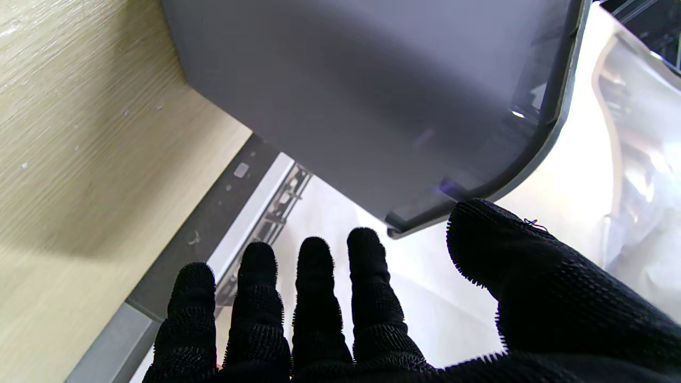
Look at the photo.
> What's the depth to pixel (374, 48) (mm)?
Approximately 141 mm.
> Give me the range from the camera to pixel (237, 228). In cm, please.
Approximately 49 cm.
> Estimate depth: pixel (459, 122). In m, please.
Approximately 0.15 m.
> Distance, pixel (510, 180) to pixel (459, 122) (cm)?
Approximately 4 cm.
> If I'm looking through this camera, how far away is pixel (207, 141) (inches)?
Approximately 15 in.
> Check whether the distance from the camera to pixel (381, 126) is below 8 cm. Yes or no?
No.
